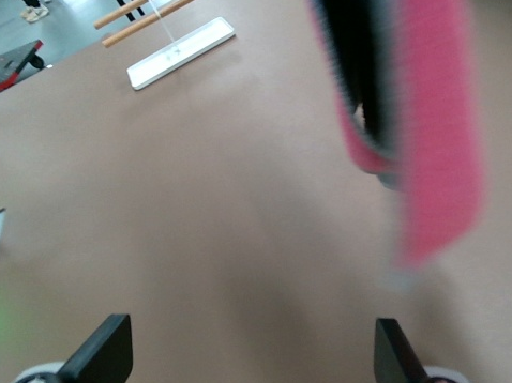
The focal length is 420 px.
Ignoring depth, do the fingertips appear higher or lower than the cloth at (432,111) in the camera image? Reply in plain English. The fingertips are lower in the camera image.
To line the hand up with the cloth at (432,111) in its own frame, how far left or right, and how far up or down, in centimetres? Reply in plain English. Aligning the claw with the cloth at (432,111) in the gripper's own frame takes 6.8 cm to the right and 8.5 cm up.
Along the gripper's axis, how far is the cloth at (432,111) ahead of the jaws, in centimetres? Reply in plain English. The fingertips would come level with the cloth at (432,111) after a forward move of 0.5 cm.
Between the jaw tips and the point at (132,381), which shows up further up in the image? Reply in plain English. In the image, the jaw tips appear further up.
